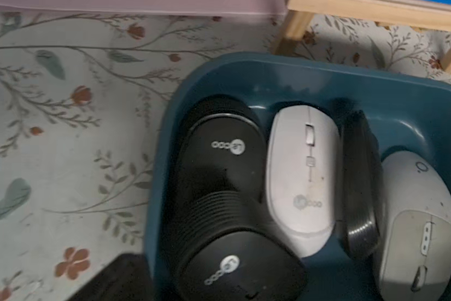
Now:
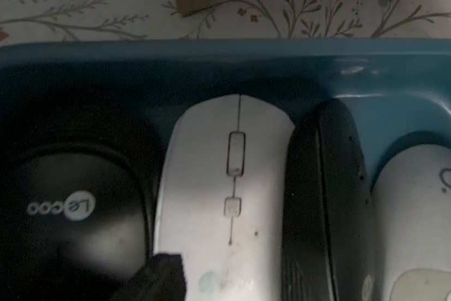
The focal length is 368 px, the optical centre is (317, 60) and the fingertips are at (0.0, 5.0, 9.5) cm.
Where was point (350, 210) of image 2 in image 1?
[375, 165]
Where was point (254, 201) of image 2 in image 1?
[320, 160]
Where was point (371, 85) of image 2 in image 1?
[376, 111]
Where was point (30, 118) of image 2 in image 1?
[211, 98]
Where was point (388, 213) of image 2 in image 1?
[388, 181]
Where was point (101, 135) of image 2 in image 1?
[245, 113]
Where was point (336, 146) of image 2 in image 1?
[366, 132]
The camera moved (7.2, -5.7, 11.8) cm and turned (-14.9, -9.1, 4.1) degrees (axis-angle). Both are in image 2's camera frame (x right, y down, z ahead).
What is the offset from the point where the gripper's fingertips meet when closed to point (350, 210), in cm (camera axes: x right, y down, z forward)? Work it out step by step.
Same point in image 1: (375, 165)
Lens distortion: small
With the camera's turn undone = (375, 165) rotated by (14.9, 9.1, -4.1) degrees = (438, 62)
Shift in y = 62 − 210 = -148 px
Pixels from centre = 62 − 60 = 2 px
Depth = (focal length × move down − pixels from centre × move ahead) ÷ shift = (368 × (-5.7) − 2 × 11.8) ÷ (-148) = (-2097.6 − 23.6) ÷ (-148) = -2121.2 ÷ (-148) = 14.3 cm
Right of the camera ≈ 1.3 cm
Down from the camera ≈ 5.4 cm
Offset = (right, down, depth) − fingertips = (1.3, 5.4, 14.3) − (0.0, 5.0, 9.5) = (1.3, 0.4, 4.8) cm
Would the fingertips close on that exact spot? no
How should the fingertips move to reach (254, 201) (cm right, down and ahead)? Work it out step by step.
Same point in image 1: (320, 160)
Lens distortion: small
With the camera's turn undone = (320, 160) rotated by (14.9, 9.1, -4.1) degrees = (382, 60)
Shift in y = 60 − 201 = -141 px
Pixels from centre = 60 − 60 = 0 px
Depth = (focal length × move down − pixels from centre × move ahead) ÷ shift = (368 × (-5.7) − 0 × 11.8) ÷ (-141) = (-2097.6 − 0) ÷ (-141) = -2097.6 ÷ (-141) = 14.9 cm
Right of the camera ≈ -2.5 cm
Down from the camera ≈ 5.3 cm
Offset = (right, down, depth) − fingertips = (-2.5, 5.3, 14.9) − (0.0, 5.0, 9.5) = (-2.5, 0.3, 5.4) cm
Would the fingertips close on that exact spot? no
